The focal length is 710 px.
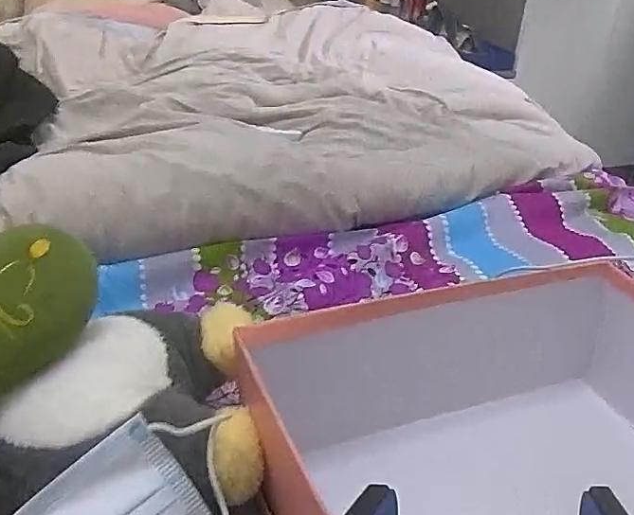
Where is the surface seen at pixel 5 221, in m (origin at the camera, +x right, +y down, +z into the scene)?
(-0.292, -0.039, 0.614)

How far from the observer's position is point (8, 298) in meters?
0.41

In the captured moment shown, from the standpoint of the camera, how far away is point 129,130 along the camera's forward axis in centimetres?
82.7

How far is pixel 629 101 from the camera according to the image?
88.10 inches

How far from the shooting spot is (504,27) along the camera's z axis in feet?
6.40

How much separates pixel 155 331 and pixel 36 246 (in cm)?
10.1

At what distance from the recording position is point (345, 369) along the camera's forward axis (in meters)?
0.48

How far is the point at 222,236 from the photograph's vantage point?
0.70m

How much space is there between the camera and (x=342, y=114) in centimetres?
94.7

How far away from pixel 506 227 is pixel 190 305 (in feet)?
1.25

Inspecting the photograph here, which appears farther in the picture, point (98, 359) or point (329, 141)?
point (329, 141)

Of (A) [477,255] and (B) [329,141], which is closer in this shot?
(A) [477,255]

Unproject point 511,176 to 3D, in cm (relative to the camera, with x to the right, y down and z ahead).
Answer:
(24.7, -10.8, 89.3)

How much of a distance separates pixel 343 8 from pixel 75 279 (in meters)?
1.08

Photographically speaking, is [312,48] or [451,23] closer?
[312,48]

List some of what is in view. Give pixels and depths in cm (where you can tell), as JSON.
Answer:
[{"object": "penguin plush", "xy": [111, 386], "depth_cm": 41.5}, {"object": "grey duvet", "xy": [300, 121]}]

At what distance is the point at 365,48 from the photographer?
4.086 feet

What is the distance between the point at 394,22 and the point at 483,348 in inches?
40.91
